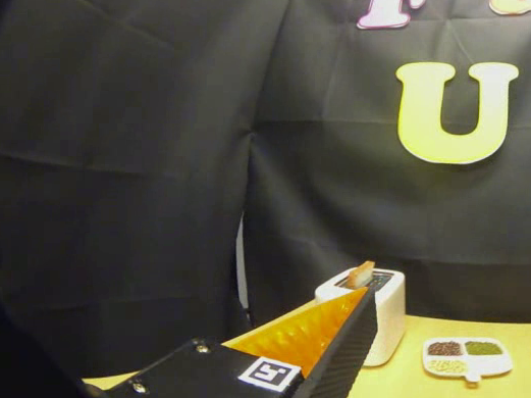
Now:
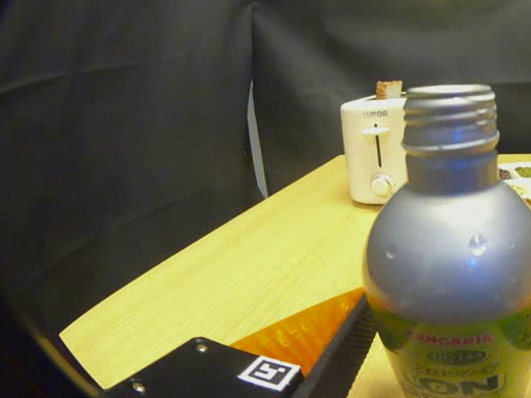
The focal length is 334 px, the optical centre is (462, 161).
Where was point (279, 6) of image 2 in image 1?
[276, 146]
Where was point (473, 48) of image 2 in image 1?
[446, 224]
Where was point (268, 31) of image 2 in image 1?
[263, 167]
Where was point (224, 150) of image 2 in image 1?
[210, 270]
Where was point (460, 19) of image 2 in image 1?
[437, 195]
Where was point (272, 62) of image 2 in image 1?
[263, 200]
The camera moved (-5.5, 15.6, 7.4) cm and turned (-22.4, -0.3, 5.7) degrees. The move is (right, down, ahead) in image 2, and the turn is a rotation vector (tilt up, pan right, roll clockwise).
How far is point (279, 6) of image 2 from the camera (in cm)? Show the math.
Match in image 1: (276, 146)
Lens distortion: too large to triangulate
Depth: about 70.3 cm
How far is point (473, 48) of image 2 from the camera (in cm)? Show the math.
Match in image 1: (446, 224)
Lens distortion: too large to triangulate
Depth: about 70.9 cm
